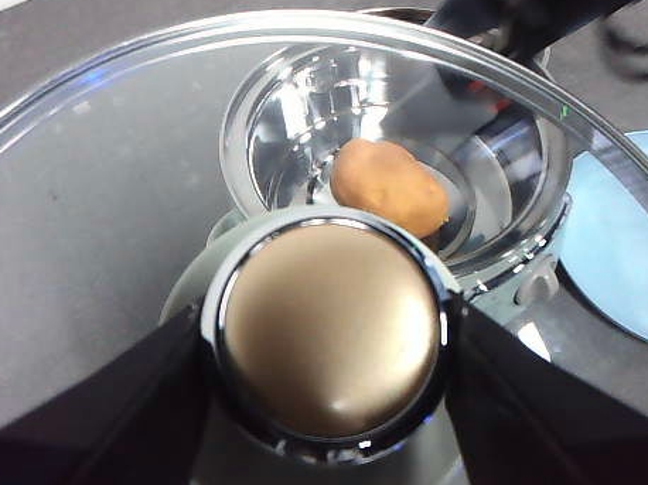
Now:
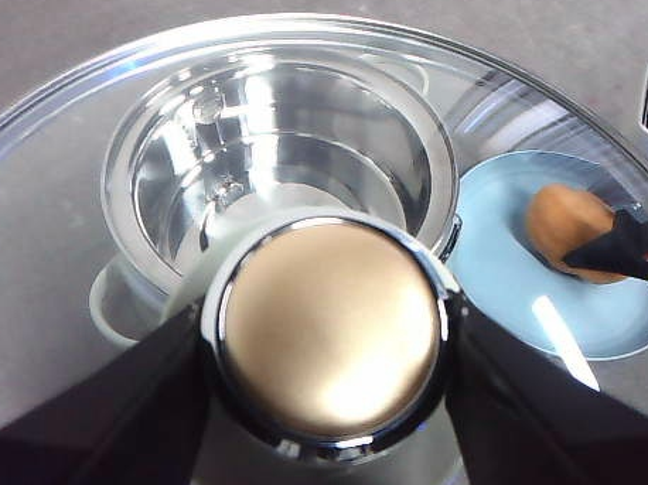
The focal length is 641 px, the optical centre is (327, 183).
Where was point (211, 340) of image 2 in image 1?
moved
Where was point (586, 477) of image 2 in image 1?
on the gripper
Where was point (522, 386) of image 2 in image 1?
on the gripper
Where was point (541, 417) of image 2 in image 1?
on the gripper
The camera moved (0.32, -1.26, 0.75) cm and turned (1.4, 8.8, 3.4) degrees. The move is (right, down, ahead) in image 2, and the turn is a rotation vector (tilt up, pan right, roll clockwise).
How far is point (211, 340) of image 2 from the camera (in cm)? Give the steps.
In image 1: it moved, so can't triangulate
Estimated depth ~ 11.3 cm
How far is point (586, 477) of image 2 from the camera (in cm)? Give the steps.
In image 1: it moves with the camera, so can't triangulate
Estimated depth ~ 7.1 cm
